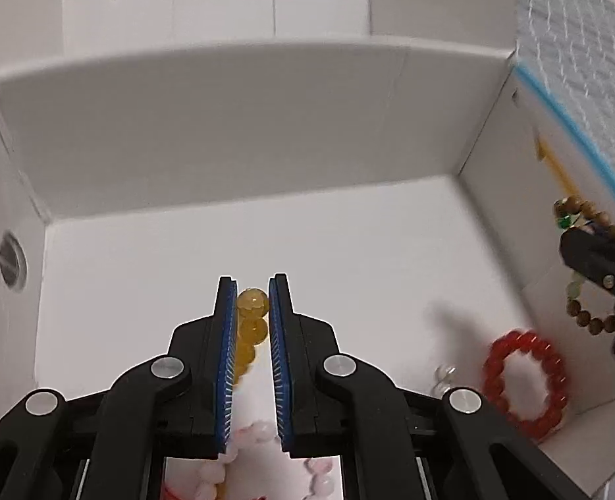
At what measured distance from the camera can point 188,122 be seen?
208 mm

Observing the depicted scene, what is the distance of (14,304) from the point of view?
0.173 m

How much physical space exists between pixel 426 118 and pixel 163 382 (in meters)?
0.247

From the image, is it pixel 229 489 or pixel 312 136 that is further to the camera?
pixel 312 136

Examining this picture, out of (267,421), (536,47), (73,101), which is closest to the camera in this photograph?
(73,101)

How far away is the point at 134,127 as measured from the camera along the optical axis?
0.649ft

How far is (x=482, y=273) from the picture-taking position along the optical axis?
276 mm

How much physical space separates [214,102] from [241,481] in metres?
0.200

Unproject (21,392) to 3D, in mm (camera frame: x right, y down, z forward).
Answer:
(-144, 81, 164)

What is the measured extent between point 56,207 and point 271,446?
0.649 ft

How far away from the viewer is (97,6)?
312mm

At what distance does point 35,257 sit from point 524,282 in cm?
33.5

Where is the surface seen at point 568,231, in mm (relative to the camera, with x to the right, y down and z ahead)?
(122, -4, 159)

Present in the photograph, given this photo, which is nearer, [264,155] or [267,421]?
[267,421]

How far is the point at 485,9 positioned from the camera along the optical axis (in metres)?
0.247

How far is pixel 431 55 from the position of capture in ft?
0.708

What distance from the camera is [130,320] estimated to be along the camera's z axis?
216 millimetres

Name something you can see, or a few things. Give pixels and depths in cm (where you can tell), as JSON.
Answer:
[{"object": "yellow bead bracelet", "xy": [251, 323]}, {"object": "open white box", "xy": [241, 132], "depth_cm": 22.5}]
